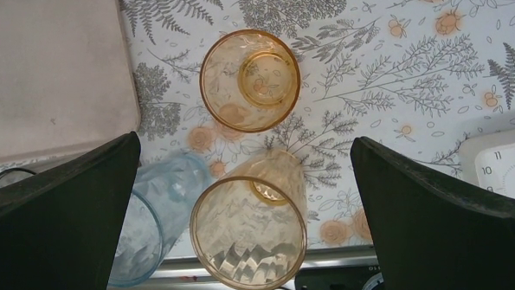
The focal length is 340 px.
Distance from the fingertips to the small clock @ (498, 162): 10.3 inches.
